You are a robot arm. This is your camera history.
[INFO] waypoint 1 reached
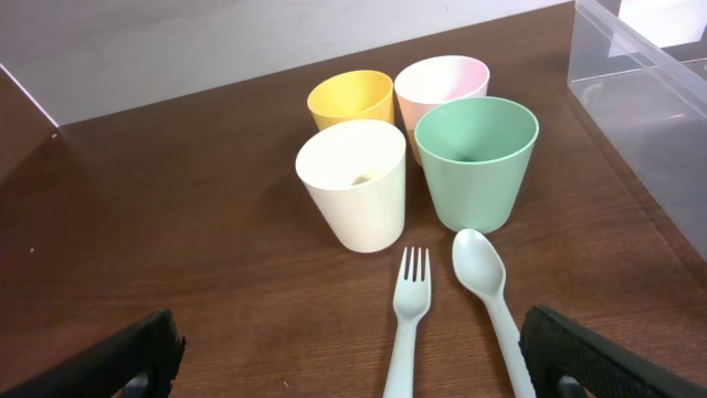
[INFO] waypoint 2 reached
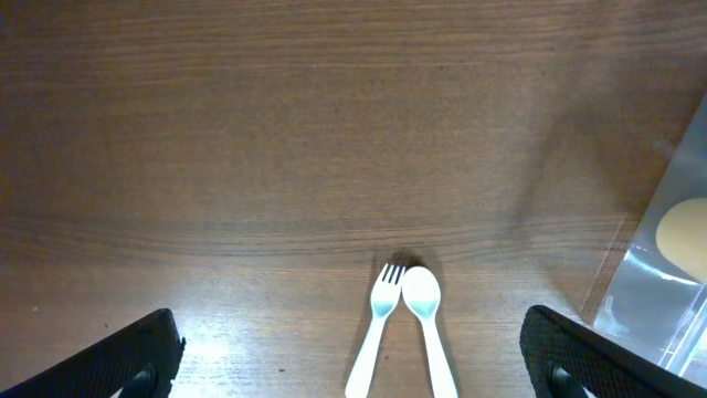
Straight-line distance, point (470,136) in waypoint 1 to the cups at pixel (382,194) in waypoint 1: 9.6 cm.
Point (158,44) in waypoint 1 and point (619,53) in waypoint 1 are 60.6 cm apart.
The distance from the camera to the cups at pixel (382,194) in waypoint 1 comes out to 23.5 cm.
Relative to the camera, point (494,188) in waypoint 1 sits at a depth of 22.9 cm.
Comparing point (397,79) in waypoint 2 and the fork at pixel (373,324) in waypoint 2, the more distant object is the fork at pixel (373,324) in waypoint 2.
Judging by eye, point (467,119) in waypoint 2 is 29.4 cm from the camera.
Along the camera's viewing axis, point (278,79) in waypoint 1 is 57.3 cm out.
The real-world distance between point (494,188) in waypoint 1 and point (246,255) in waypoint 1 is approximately 21.3 cm.
